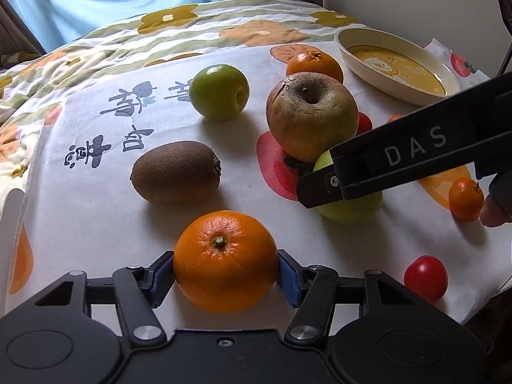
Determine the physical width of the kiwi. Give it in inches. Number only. 1.8
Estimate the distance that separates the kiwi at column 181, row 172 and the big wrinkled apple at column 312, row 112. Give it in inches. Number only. 3.9
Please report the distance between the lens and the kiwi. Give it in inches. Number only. 7.0
